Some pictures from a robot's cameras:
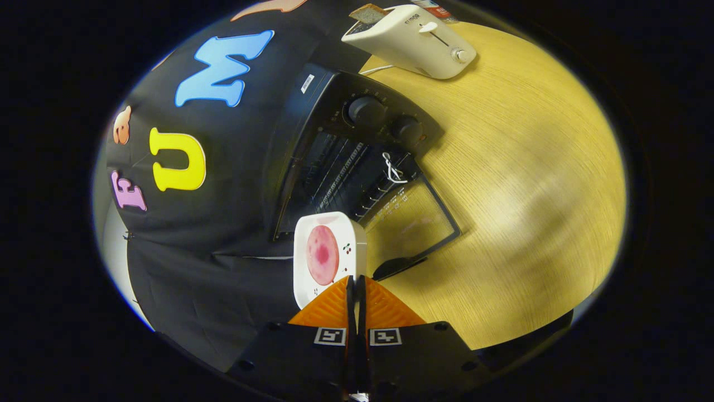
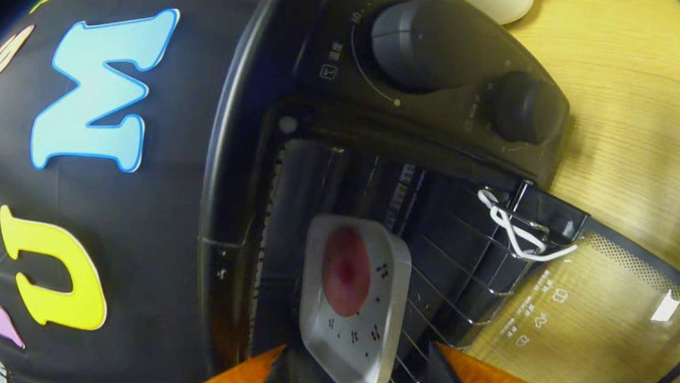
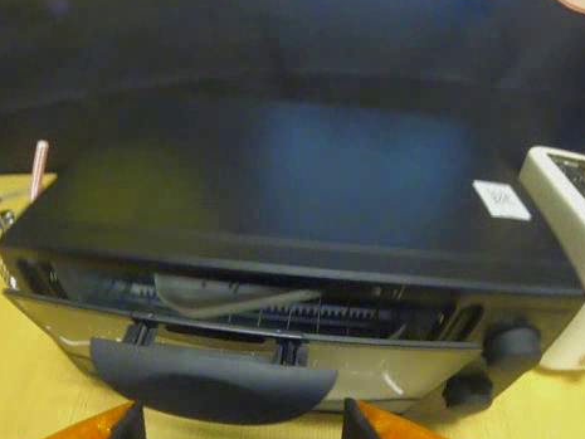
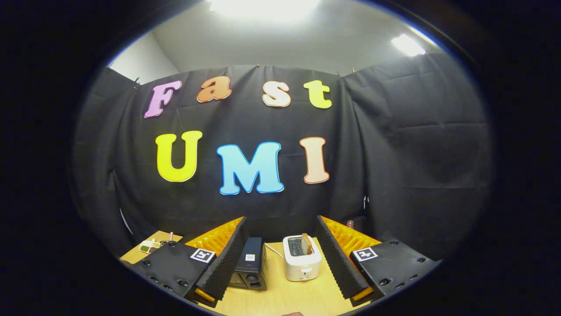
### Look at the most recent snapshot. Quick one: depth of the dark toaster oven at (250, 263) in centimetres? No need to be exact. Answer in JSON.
{"value_cm": 29}

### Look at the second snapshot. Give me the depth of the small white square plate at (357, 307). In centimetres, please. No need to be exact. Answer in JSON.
{"value_cm": 20}

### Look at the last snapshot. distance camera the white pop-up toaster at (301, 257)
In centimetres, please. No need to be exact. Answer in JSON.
{"value_cm": 36}

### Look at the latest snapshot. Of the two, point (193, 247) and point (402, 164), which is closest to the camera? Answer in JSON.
{"value": "point (193, 247)"}

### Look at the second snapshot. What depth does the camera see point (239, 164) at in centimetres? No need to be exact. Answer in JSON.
{"value_cm": 8}

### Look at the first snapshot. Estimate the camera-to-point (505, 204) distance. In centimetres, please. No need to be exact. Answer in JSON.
{"value_cm": 17}

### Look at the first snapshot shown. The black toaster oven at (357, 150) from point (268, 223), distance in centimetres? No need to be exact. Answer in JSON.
{"value_cm": 23}

